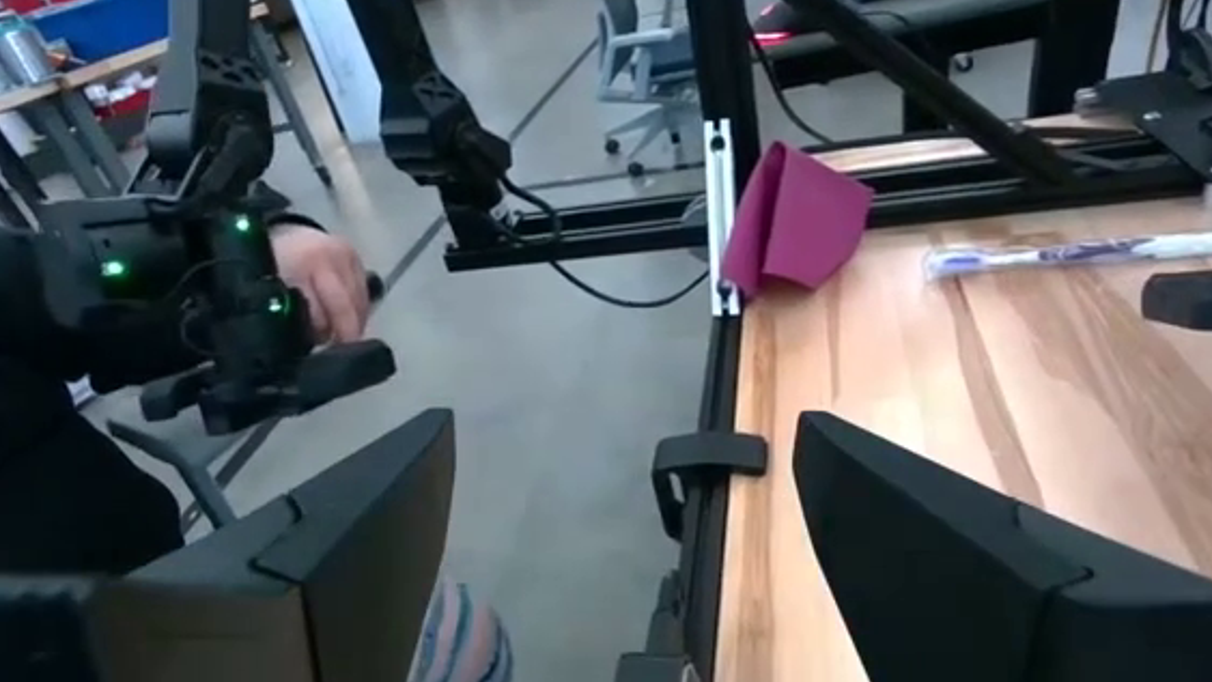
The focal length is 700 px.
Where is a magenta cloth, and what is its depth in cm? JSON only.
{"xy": [797, 220], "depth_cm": 49.0}
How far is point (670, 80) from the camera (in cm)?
281.5
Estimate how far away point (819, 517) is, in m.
0.097
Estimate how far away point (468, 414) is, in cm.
188.9
